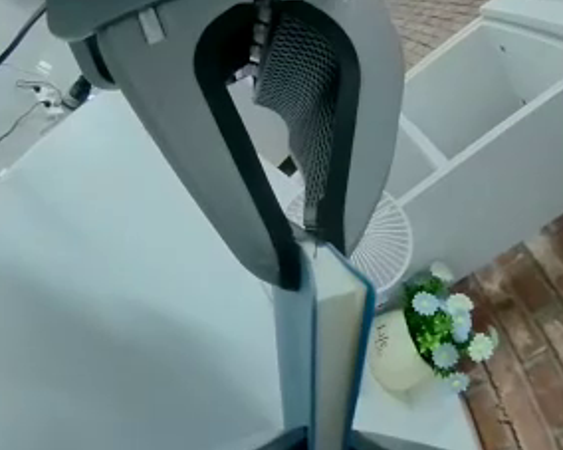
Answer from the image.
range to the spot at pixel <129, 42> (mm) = 85
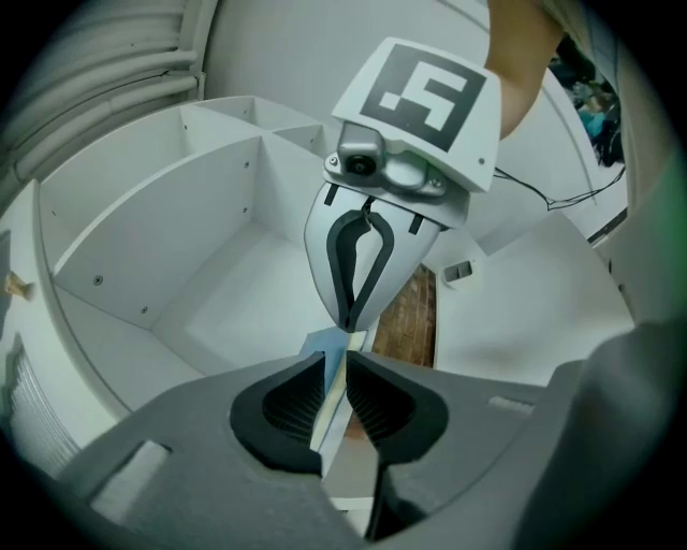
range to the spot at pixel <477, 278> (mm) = 570
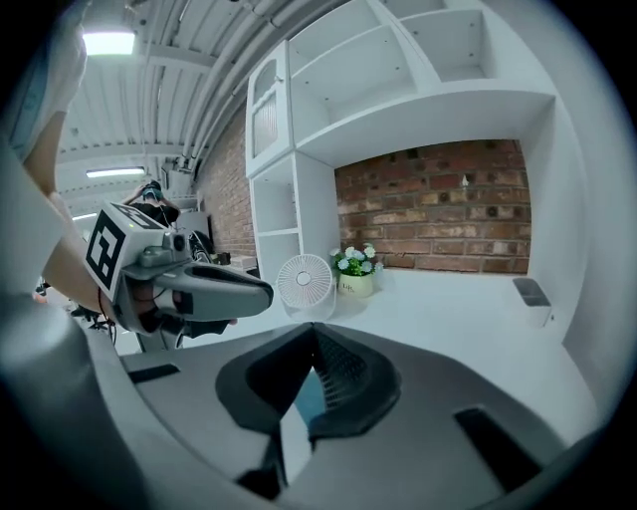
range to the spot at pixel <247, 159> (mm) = 570
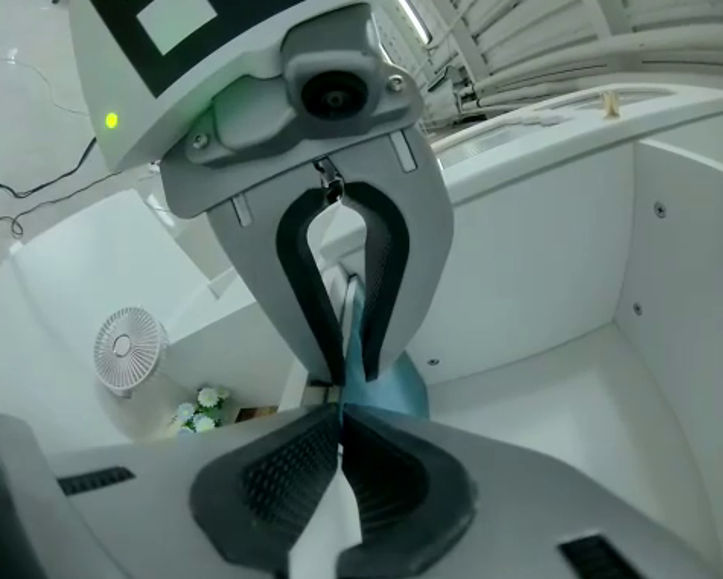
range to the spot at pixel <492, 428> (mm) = 241
